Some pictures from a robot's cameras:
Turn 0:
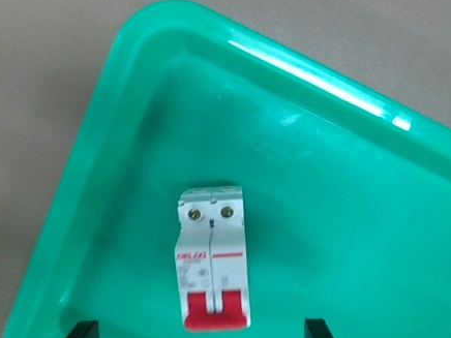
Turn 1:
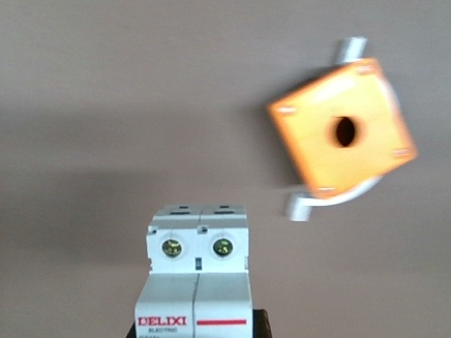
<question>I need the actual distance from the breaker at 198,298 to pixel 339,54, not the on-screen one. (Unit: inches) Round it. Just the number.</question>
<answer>10</answer>
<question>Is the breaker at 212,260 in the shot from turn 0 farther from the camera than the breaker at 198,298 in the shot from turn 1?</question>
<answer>Yes</answer>
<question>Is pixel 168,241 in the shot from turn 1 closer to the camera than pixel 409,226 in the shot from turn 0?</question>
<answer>Yes</answer>
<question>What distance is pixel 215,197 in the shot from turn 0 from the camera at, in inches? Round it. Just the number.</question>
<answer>9</answer>
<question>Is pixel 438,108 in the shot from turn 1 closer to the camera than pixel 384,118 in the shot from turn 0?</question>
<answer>No</answer>
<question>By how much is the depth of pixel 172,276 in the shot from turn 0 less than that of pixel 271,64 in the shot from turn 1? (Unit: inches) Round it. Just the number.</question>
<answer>2</answer>
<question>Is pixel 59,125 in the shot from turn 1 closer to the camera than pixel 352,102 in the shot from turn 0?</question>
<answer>No</answer>
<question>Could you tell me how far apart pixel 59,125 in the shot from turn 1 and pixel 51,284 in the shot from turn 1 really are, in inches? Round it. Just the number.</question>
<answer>6</answer>
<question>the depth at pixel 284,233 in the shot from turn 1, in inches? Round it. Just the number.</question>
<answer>14</answer>
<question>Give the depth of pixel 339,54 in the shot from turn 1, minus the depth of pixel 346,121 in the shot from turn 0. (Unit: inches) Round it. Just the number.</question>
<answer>3</answer>
